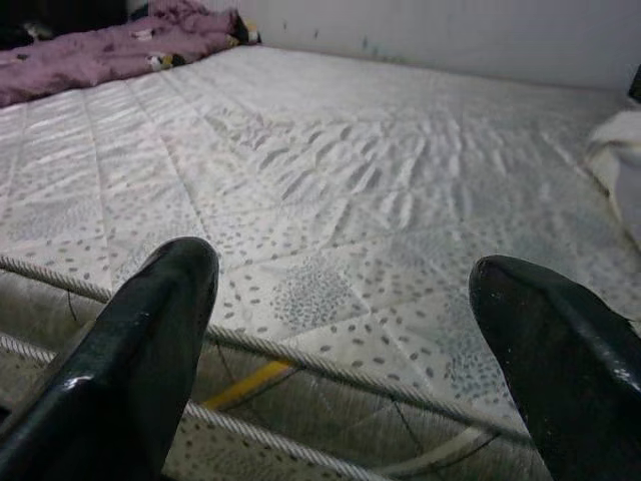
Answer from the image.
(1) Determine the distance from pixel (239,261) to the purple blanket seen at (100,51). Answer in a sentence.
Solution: The straight-line distance between pixel (239,261) and the purple blanket seen at (100,51) is 98 centimetres.
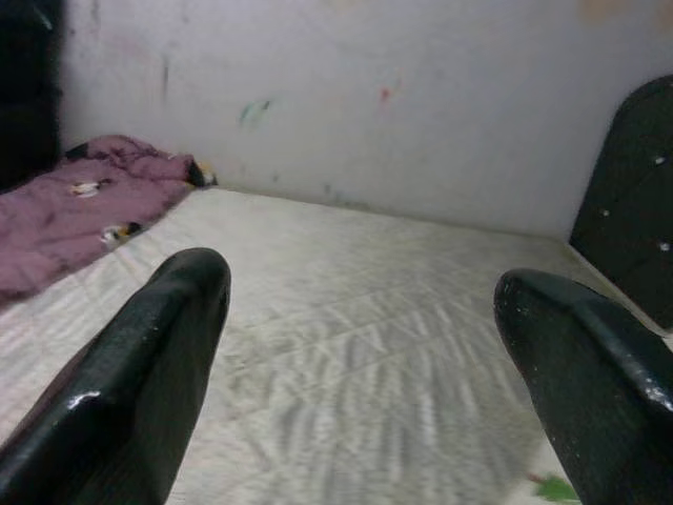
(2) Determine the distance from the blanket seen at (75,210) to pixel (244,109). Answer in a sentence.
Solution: The straight-line distance between the blanket seen at (75,210) and pixel (244,109) is 59 centimetres.
